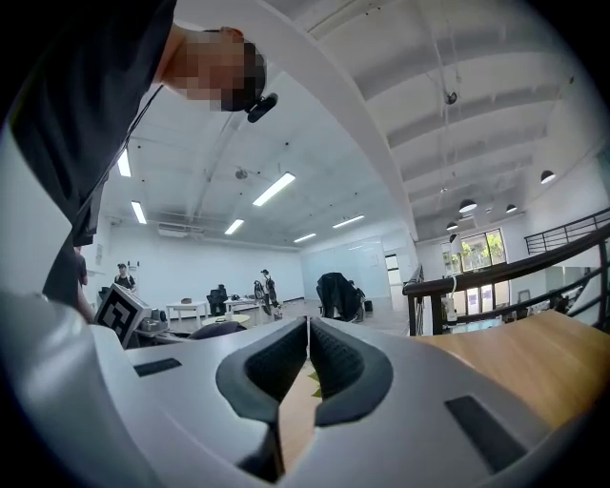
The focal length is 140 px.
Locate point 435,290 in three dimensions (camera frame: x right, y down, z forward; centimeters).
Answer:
(72.8, 25.0, 64.7)

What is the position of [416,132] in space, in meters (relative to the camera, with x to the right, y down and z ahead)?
(2.271, -2.399, 2.084)

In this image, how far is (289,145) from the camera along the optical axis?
8.096ft

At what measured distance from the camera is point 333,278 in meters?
2.045

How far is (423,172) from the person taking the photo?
3.087 m

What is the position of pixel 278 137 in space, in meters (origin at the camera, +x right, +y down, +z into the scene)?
(-0.543, -2.017, 2.257)

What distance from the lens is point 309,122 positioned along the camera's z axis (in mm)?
2025

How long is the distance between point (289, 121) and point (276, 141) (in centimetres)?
48.0

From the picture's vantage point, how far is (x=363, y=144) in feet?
3.385

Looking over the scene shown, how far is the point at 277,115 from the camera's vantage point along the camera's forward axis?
1818mm

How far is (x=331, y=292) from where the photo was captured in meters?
2.053

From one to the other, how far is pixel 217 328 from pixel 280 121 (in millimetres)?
2846

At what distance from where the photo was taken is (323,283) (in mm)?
2087

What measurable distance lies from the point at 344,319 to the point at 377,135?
2.245 metres

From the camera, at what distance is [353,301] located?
6.403 feet

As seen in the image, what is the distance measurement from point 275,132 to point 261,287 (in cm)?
325.5
